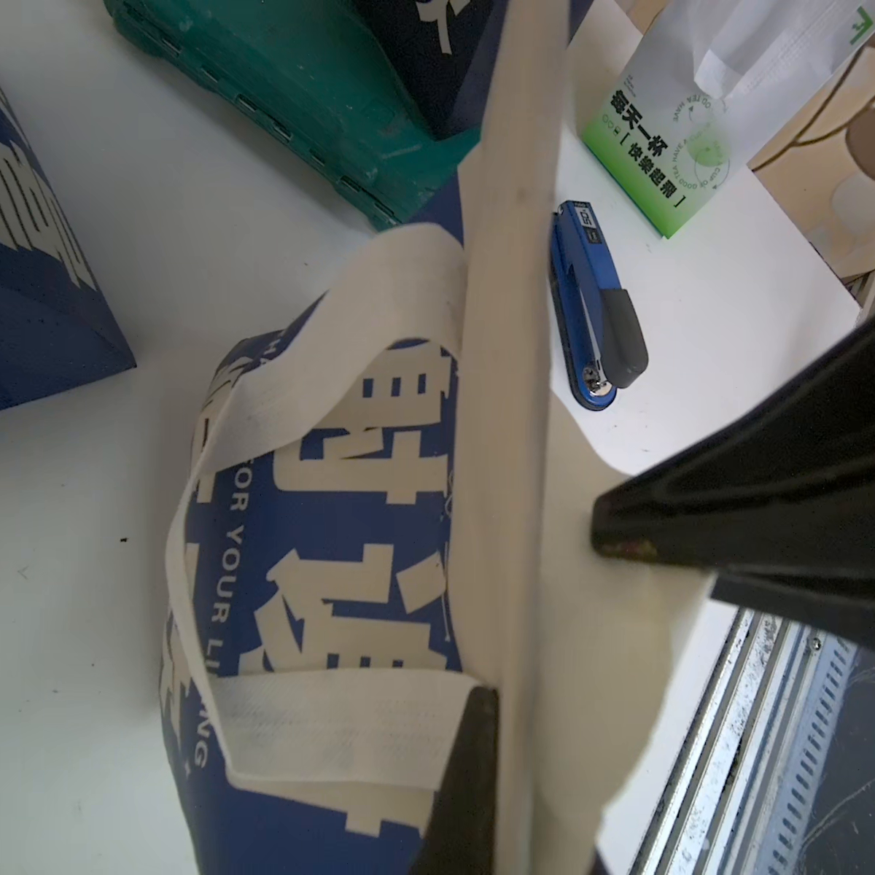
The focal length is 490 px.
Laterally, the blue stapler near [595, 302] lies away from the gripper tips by 6.3 centimeters right.
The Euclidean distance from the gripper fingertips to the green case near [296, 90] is 33.7 centimeters.
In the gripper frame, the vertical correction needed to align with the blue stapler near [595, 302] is 0.8 centimeters up.
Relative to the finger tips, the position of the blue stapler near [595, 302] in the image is higher.
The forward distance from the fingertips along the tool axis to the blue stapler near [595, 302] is 29.9 centimeters.
